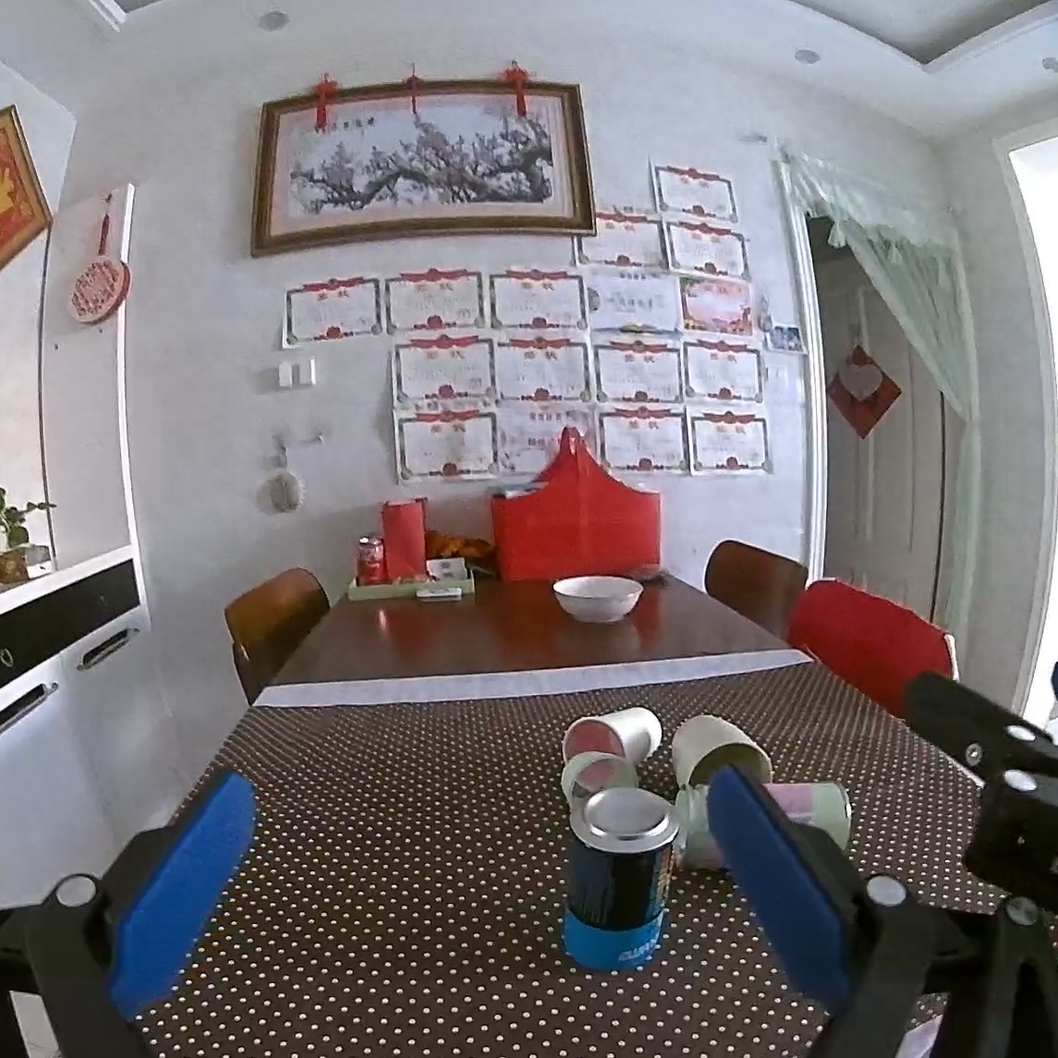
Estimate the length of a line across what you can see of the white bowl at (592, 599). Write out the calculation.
True size ≈ 14.9 cm
Edges: (557, 599), (638, 599)
Size in the image = 638 − 557 = 81 px
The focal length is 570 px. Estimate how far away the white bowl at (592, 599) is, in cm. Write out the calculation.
Depth = focal length × true size ÷ size in the image = 570 × 14.9 ÷ 81 = 104.9 cm
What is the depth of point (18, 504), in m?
1.301
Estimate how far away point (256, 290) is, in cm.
136.4
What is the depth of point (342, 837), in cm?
45.6
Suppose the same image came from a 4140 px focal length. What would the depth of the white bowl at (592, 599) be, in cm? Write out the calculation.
Depth = focal length × true size ÷ size in the image = 4140 × 14.9 ÷ 81 = 761.6 cm
